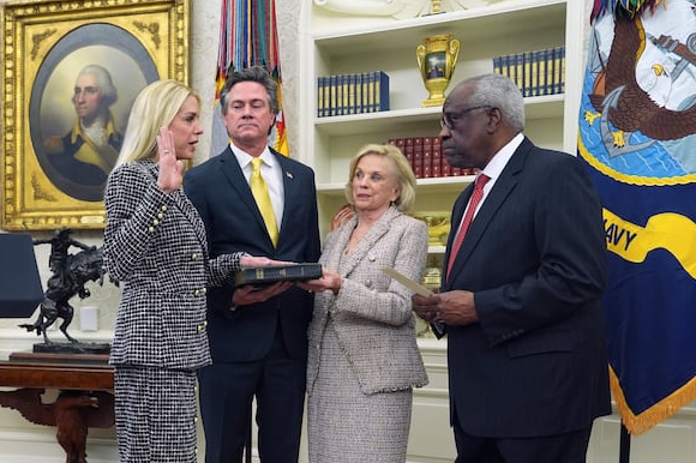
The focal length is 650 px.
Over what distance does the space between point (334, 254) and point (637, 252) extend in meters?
1.09

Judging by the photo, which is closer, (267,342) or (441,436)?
(267,342)

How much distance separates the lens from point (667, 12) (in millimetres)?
2315

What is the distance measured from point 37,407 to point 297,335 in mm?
2040

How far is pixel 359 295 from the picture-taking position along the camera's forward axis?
6.71 feet

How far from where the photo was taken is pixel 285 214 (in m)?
2.20

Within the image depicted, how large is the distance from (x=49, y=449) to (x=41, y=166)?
5.57ft

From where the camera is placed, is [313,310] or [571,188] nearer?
[571,188]

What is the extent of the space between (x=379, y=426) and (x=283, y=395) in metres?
0.33

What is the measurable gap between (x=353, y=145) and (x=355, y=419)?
5.95 ft

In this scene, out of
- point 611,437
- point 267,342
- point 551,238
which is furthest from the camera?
point 611,437

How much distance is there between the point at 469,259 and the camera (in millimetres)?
1718

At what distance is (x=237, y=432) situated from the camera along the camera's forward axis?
2.10 meters

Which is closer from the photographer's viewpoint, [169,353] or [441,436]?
[169,353]

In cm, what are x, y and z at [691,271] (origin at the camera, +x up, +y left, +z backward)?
(-14, -119, -225)

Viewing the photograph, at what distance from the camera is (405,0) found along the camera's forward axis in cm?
324

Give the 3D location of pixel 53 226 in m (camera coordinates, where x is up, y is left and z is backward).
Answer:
(0.03, 1.76, -3.87)

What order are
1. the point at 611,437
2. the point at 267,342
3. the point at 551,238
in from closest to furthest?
the point at 551,238 < the point at 267,342 < the point at 611,437

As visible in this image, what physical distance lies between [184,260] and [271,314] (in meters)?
0.39

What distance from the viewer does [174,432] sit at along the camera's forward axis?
181cm

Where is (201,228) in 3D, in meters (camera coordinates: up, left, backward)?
(0.01, 0.44, -1.93)

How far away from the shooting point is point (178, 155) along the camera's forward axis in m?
1.97

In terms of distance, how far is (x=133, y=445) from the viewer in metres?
1.79
